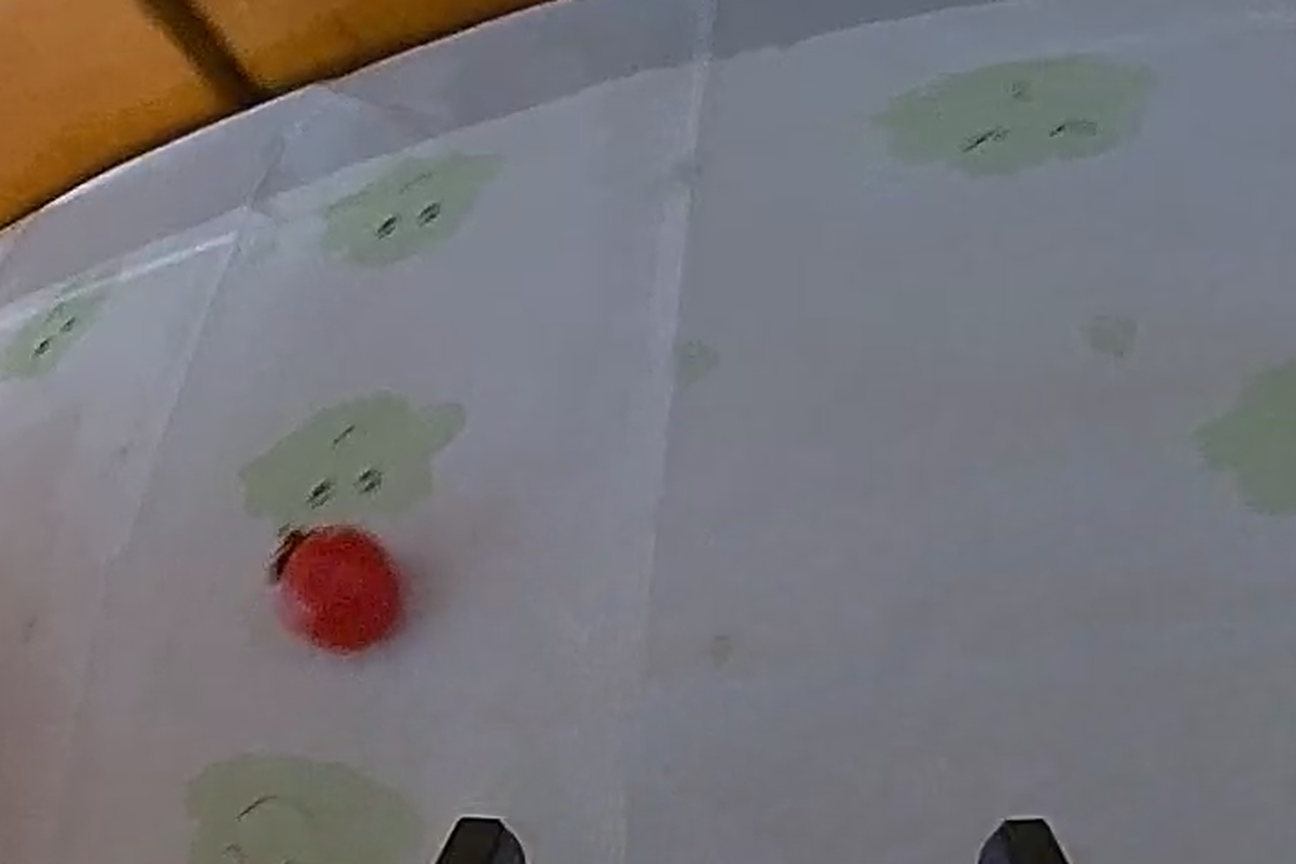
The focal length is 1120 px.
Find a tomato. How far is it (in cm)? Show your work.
Pixel: (341, 587)
Opposite edges: (323, 525), (358, 653)
Apparent size = √((358 − 323)² + (653 − 525)²) = 133 px
True size ≈ 2.9 cm
Depth = focal length × true size / apparent size = 1120 × 2.9 / 133 = 24.4 cm
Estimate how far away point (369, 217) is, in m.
0.318
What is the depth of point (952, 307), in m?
0.235
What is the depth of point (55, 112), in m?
0.405
